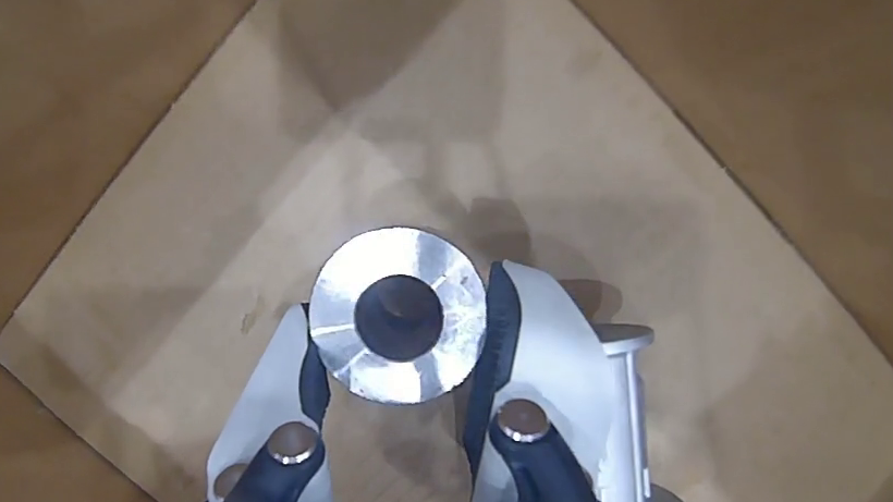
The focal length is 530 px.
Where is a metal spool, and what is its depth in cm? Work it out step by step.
Location: (440, 286)
Endpoints: (308, 315), (485, 315)
Size in pixels = 485 − 308 = 177 px
Physical size ≈ 3.8 cm
Depth = focal length × physical size ÷ size in pixels = 530 × 3.8 ÷ 177 = 11.4 cm
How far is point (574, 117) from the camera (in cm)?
15.9
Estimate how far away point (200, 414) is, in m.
0.185
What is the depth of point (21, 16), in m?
0.092
